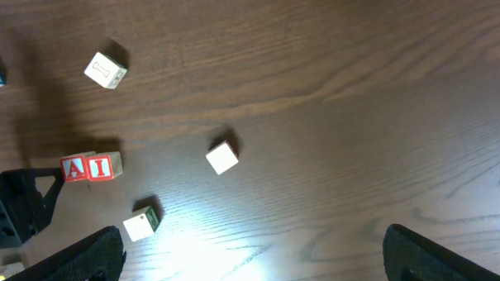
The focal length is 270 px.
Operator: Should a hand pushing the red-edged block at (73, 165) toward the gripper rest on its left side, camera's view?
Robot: yes
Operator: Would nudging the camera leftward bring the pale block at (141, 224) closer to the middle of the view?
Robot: yes
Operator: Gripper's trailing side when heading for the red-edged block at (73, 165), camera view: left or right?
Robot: right
